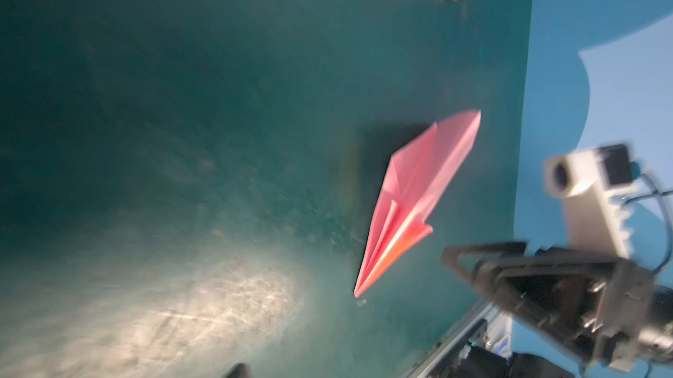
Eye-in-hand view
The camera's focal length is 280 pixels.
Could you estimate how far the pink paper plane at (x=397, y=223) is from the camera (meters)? 0.288 m
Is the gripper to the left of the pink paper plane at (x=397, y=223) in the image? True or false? True
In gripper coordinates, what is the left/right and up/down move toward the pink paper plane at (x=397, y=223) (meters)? Right 0.048 m / down 0.064 m
